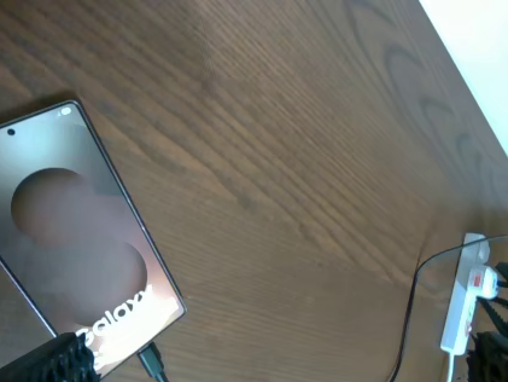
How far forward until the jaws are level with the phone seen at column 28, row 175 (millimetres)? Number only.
129
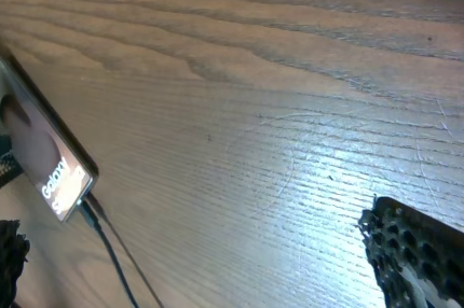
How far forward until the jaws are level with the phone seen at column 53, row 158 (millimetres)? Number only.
203
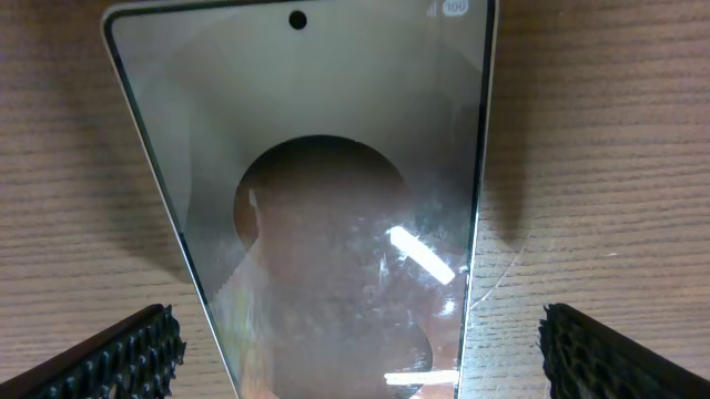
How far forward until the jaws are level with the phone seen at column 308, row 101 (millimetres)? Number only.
11
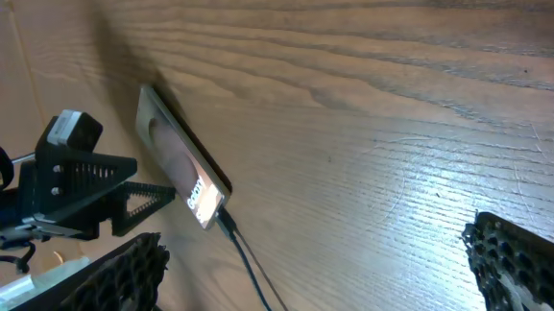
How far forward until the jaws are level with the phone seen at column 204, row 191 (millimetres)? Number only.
190
